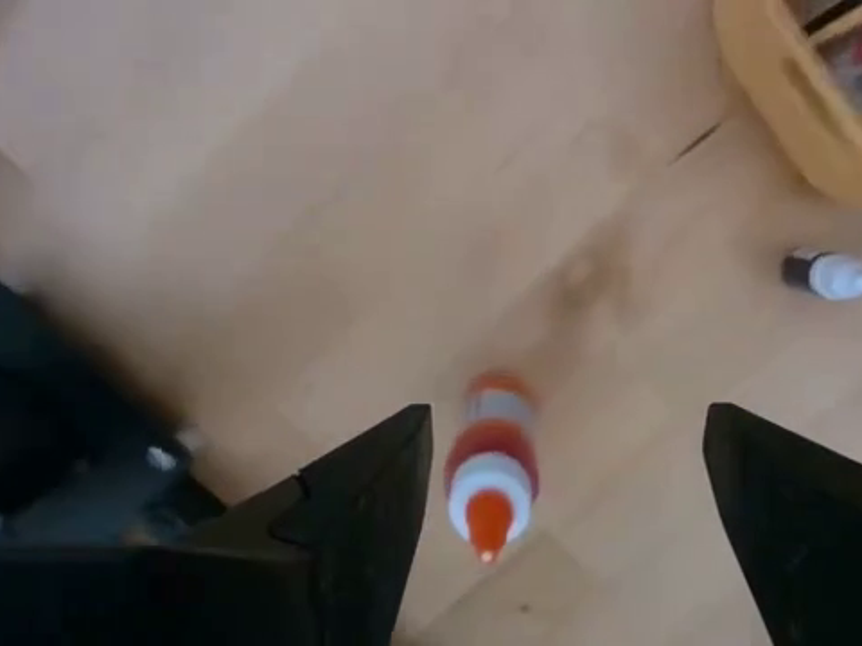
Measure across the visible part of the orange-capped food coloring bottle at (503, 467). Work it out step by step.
Physical size ≈ 3.2 cm
Endpoints: (446, 467), (536, 467)
Apparent size = 536 - 446 = 90 px
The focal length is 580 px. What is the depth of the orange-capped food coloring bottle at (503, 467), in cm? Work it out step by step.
Distance from the camera = focal length * physical size / apparent size = 580 * 3.2 / 90 = 20.6 cm
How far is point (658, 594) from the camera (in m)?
0.309
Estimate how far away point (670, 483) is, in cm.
29.4
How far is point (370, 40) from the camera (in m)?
0.249
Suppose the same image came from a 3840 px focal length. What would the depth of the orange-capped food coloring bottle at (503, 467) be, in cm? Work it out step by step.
Distance from the camera = focal length * physical size / apparent size = 3840 * 3.2 / 90 = 136.5 cm
